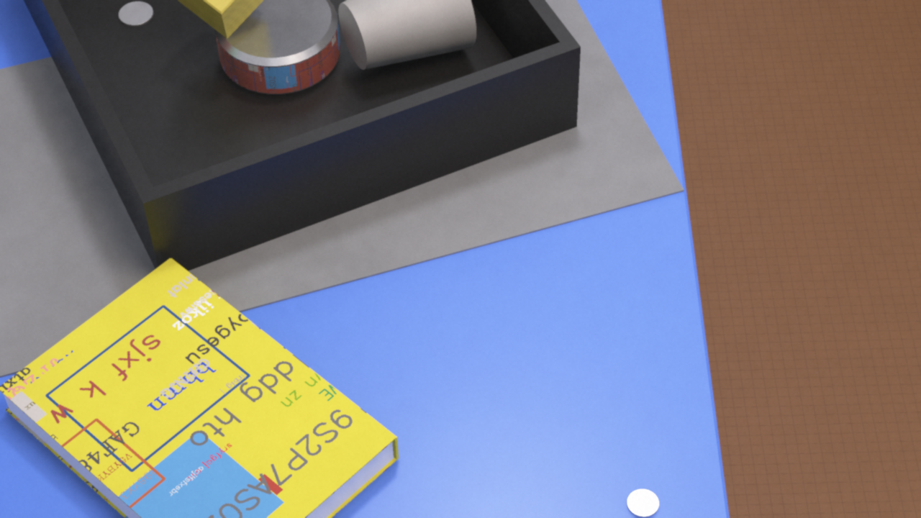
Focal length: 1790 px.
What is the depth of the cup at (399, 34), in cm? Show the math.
True size: about 9.1 cm
Endpoints: (343, 34), (475, 34)
Size in the image = 475 - 343 = 132 px
Distance = focal length * true size / size in the image = 1790 * 9.1 / 132 = 123.4 cm
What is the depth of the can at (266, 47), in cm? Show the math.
True size: about 8.3 cm
Endpoints: (218, 47), (339, 47)
Size in the image = 339 - 218 = 121 px
Distance = focal length * true size / size in the image = 1790 * 8.3 / 121 = 122.8 cm
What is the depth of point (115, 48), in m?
1.273
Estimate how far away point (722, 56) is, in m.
2.289
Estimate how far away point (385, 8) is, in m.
1.209
